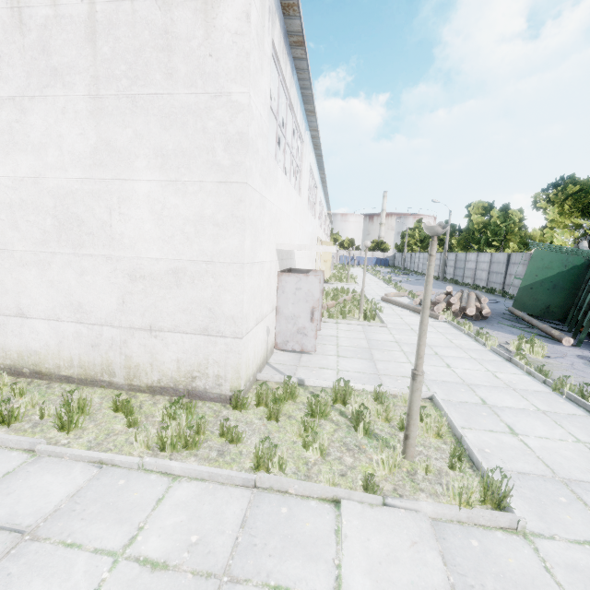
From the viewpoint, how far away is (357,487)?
3.70 m

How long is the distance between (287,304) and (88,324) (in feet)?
14.8

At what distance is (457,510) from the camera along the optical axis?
327 centimetres

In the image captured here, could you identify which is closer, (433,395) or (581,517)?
(581,517)

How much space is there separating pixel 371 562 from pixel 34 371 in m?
6.89

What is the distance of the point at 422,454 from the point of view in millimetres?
4367

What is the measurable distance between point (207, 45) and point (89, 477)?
6352 mm

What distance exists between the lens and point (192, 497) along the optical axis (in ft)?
11.2

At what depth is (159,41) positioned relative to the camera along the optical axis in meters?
4.75

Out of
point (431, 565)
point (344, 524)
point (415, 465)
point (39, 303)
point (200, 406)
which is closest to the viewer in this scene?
point (431, 565)

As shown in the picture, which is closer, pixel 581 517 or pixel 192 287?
pixel 581 517

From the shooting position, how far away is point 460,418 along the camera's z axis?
5.44 m

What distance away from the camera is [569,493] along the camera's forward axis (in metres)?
3.78

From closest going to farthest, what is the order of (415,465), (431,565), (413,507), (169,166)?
(431,565) → (413,507) → (415,465) → (169,166)

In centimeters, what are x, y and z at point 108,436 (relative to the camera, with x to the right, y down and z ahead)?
(-278, 211, 439)

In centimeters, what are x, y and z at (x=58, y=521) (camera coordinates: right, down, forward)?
(-243, 233, 304)

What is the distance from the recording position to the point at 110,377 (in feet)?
18.9

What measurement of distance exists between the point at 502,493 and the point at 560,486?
4.10 feet

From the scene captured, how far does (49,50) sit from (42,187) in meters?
2.28

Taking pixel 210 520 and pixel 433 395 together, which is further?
pixel 433 395

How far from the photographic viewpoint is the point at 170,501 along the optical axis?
335 centimetres

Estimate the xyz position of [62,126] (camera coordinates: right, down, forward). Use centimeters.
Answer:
(-409, -296, 518)

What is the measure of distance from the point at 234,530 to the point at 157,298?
12.6 feet
